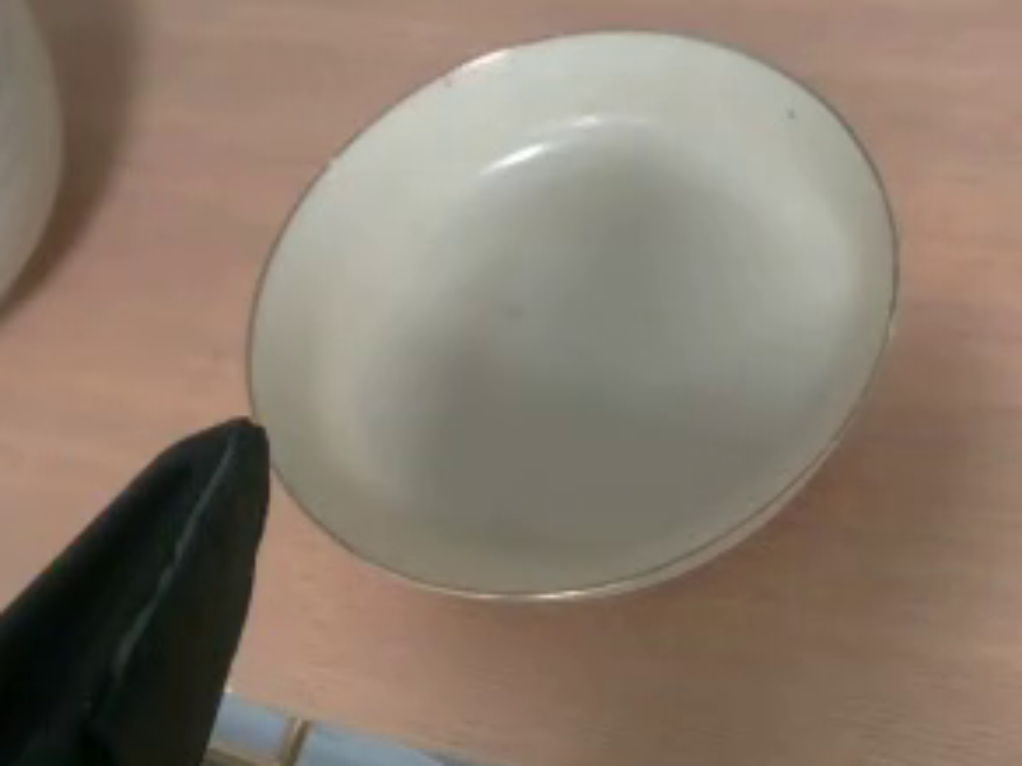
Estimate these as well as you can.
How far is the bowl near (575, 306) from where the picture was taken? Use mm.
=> I'd estimate 241 millimetres.
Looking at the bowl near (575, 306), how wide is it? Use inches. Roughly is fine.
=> Something like 5 inches.
